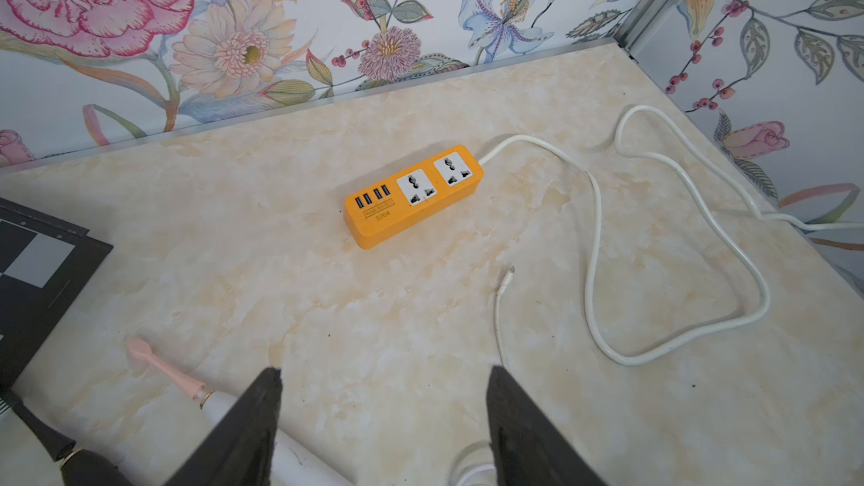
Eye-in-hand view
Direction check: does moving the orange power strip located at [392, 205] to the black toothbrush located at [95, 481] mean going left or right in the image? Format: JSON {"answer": "left"}
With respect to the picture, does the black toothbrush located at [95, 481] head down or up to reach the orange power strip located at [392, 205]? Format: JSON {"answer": "up"}
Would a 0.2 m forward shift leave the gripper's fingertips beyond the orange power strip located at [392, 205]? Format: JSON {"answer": false}
